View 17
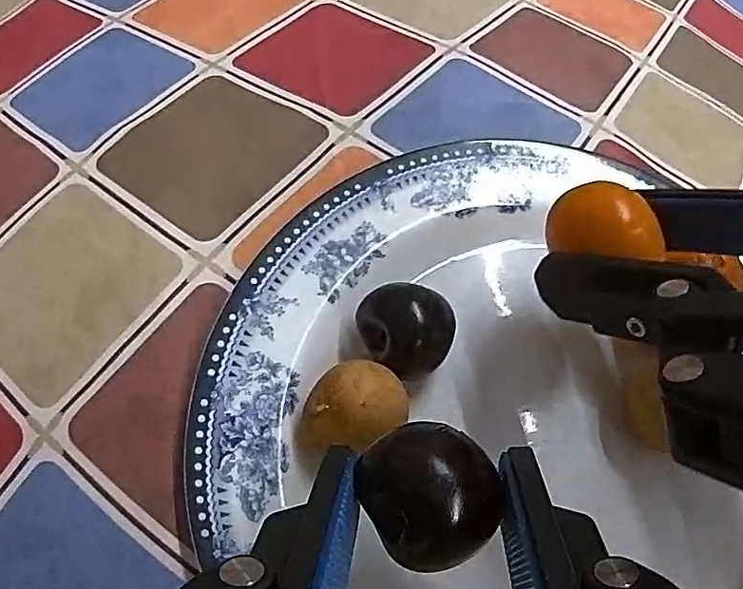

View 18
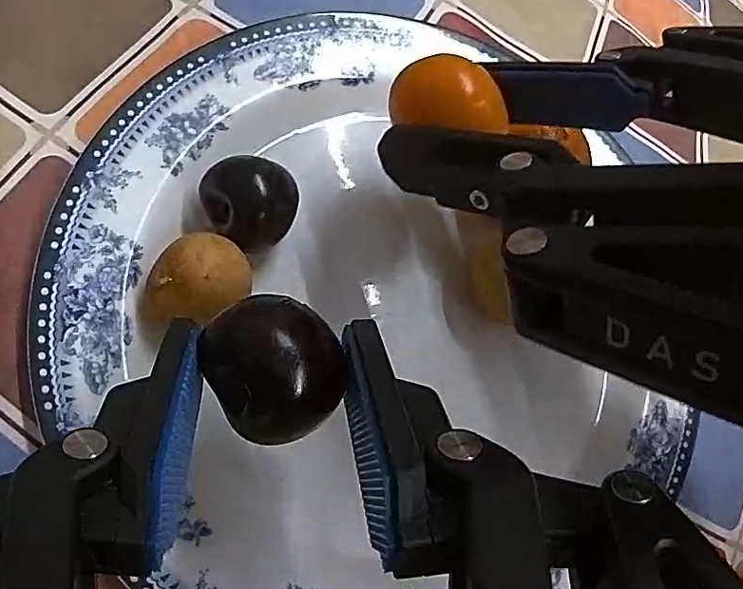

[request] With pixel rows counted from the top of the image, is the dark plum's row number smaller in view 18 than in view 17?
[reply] Yes.
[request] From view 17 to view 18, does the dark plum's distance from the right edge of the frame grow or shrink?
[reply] Grow.
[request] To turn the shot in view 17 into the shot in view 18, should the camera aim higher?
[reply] No.
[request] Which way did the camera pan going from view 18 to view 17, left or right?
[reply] Left.
